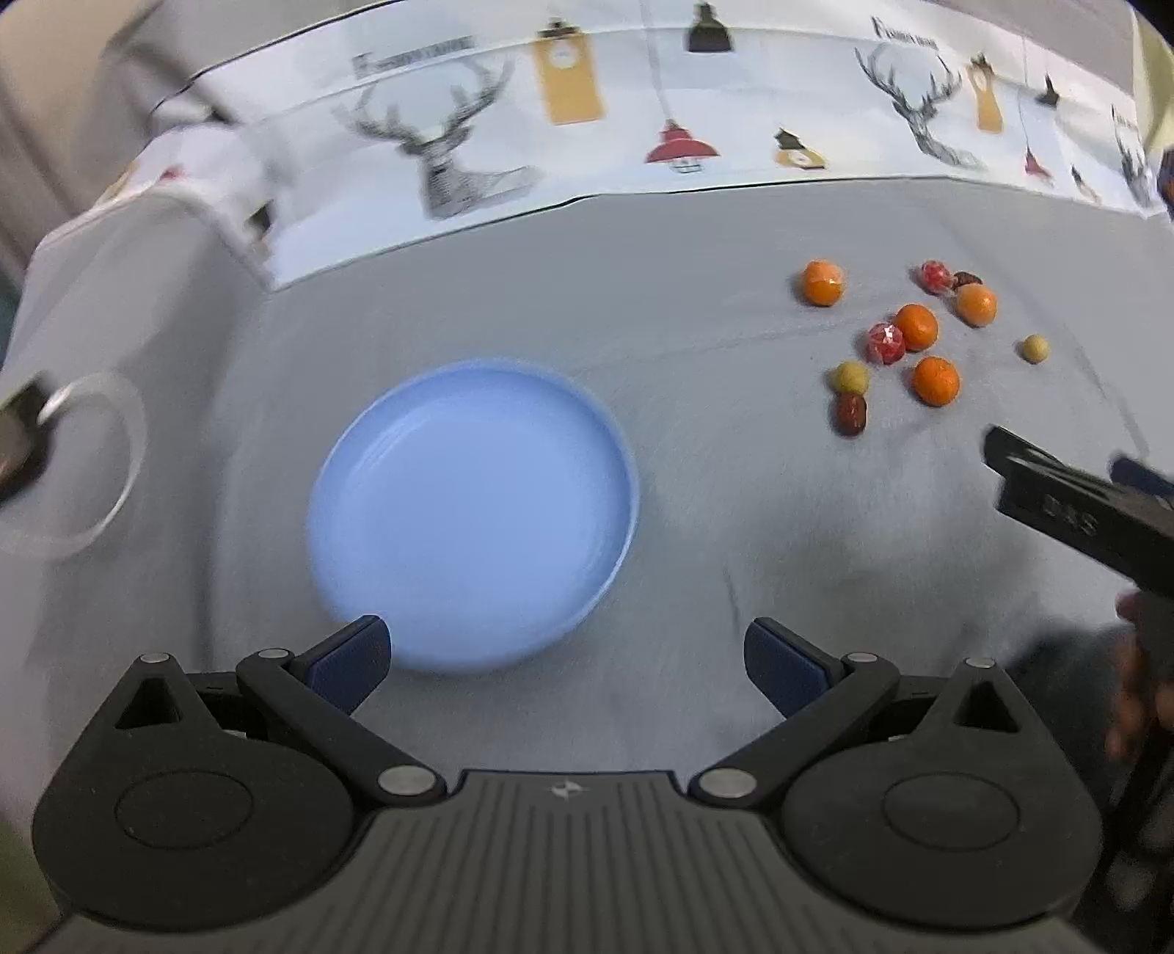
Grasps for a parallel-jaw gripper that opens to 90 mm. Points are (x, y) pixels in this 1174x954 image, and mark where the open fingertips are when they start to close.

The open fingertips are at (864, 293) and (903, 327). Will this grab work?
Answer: No

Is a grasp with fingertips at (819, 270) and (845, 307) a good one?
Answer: Yes

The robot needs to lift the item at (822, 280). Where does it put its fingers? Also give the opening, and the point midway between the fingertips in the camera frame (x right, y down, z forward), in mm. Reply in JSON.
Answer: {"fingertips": [[789, 277], [853, 302]], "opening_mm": 56, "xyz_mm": [200, -160, 383]}

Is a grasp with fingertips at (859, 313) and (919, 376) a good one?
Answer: No

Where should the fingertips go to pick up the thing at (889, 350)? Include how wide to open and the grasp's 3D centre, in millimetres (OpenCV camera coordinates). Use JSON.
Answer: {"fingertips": [[870, 321], [897, 374]], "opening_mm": 54, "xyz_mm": [235, -107, 353]}

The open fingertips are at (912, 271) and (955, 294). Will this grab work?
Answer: No

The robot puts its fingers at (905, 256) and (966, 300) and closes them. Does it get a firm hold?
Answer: No

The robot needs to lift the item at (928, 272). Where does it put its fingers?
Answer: [[933, 299], [943, 261]]

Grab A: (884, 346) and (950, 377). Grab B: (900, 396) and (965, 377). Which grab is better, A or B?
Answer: B

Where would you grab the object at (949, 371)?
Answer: [[904, 362], [963, 409]]

